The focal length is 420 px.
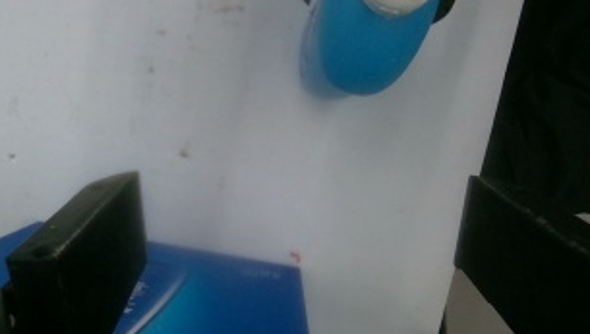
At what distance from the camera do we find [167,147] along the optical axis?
0.360 meters

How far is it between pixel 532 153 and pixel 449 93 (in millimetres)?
177

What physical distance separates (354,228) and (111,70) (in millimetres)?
253

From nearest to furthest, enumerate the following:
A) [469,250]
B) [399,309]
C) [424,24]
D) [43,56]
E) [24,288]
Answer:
[24,288] < [469,250] < [424,24] < [43,56] < [399,309]

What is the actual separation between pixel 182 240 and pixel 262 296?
0.347 feet

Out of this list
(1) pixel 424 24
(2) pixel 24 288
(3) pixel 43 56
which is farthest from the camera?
(3) pixel 43 56

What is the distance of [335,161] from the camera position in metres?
0.370

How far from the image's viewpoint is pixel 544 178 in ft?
1.579

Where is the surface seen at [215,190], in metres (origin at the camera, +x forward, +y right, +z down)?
(0.369, -0.071, 0.021)

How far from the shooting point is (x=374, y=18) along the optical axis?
0.600 feet

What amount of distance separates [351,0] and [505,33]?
0.233 meters

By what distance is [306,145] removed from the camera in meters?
0.367

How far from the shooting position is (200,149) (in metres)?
0.362

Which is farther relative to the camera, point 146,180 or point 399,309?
point 399,309

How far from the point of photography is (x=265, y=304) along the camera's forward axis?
0.299m

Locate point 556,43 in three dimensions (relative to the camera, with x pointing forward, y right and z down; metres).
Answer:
(0.471, 0.274, -0.130)

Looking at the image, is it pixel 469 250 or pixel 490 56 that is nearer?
pixel 469 250

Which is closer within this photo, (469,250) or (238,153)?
(469,250)

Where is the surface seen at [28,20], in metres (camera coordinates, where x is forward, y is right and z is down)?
(0.338, -0.224, -0.124)

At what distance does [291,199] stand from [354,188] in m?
0.057

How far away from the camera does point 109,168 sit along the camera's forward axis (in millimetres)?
360

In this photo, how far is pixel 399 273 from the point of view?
0.390 m

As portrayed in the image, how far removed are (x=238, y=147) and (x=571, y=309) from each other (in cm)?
30.9
